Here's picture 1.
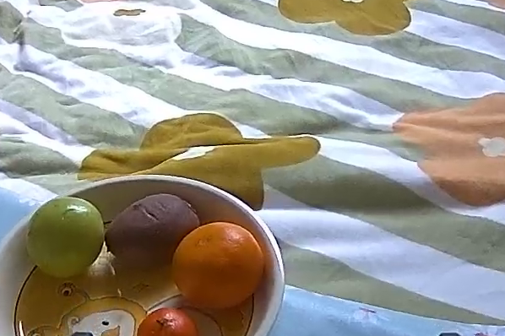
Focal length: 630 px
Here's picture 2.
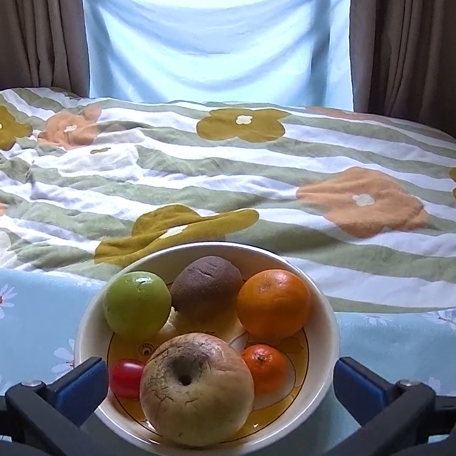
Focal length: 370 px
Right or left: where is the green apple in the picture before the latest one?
Left
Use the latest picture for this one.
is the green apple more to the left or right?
Left
